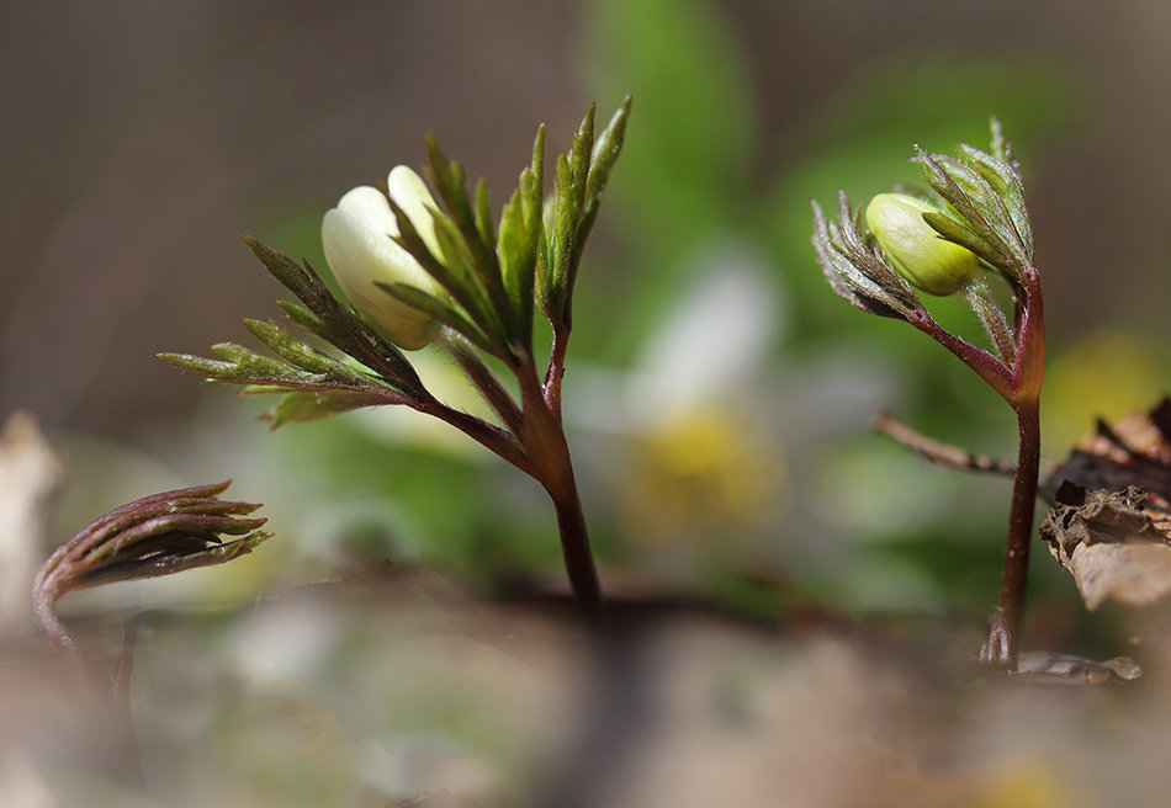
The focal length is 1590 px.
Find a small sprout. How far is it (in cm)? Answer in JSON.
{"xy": [949, 272], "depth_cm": 13.5}
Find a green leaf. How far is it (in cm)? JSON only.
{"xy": [471, 233], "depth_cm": 12.4}
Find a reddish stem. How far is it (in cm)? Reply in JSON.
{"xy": [1017, 545], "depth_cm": 14.1}
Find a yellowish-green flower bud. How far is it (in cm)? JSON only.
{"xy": [381, 254], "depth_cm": 13.3}
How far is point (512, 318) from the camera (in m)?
0.128
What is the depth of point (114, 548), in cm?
13.3
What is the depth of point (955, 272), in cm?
13.5
